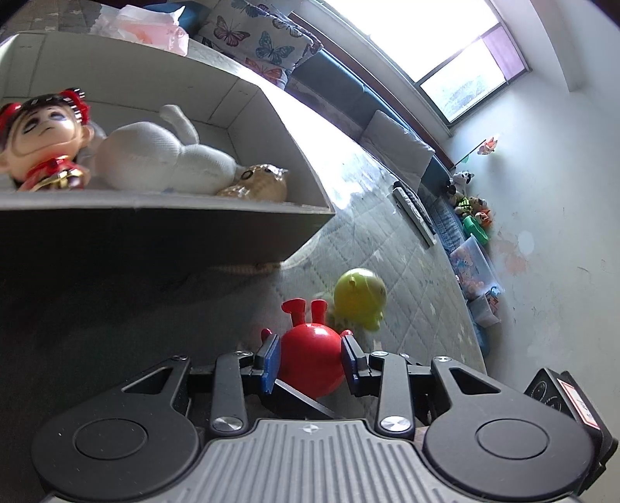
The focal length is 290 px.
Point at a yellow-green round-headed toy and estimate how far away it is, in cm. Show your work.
Location: (360, 294)
Edge pixels: (352, 321), (370, 270)
Size in the image = √((370 − 352)² + (321 − 270)²) = 54 px
Actual size ≈ 4.8 cm
Depth = focal length × actual size / size in the image = 290 × 4.8 / 54 = 25.8 cm
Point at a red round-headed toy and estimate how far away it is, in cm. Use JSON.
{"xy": [310, 365], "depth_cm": 15.3}
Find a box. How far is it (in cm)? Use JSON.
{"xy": [117, 229], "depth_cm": 10.7}
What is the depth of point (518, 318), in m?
1.613
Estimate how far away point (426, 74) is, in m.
2.158
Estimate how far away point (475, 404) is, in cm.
6.1
